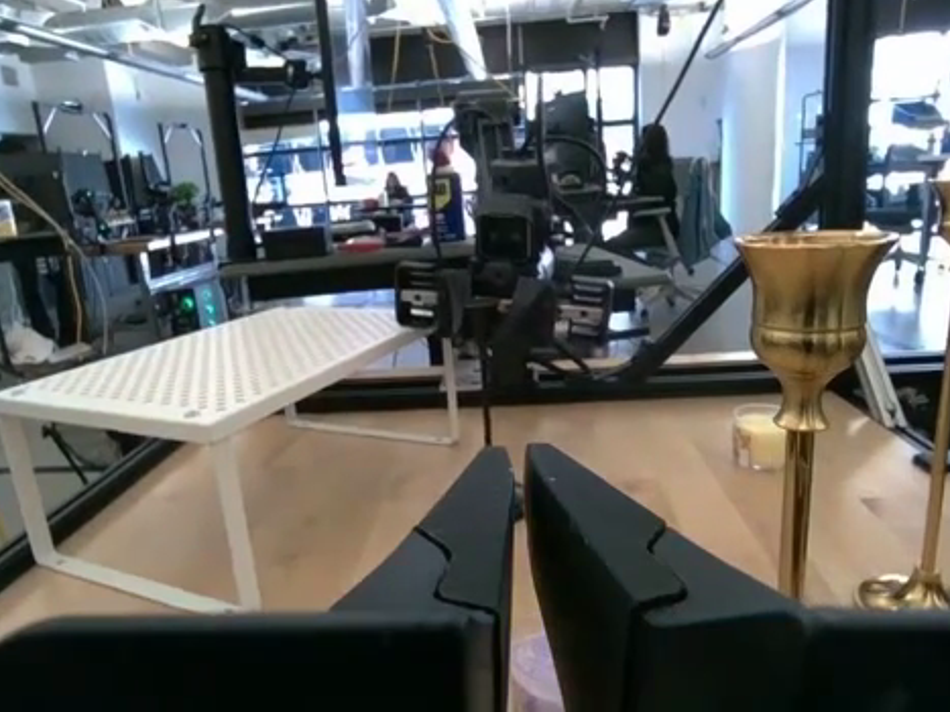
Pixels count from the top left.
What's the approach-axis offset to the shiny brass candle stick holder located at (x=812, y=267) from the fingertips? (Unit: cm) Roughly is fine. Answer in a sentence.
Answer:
Looking down the gripper's axis, the fingertips are behind the shiny brass candle stick holder located at (x=812, y=267) by 4 cm.
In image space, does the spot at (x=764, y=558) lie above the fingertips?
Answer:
No.
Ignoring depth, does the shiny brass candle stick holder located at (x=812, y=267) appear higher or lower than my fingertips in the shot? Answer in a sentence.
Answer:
The shiny brass candle stick holder located at (x=812, y=267) is higher in the shot.
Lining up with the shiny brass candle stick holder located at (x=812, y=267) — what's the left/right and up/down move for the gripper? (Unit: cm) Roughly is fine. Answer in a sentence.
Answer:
To line the gripper up with the shiny brass candle stick holder located at (x=812, y=267), it should move 6 cm right and 3 cm up.
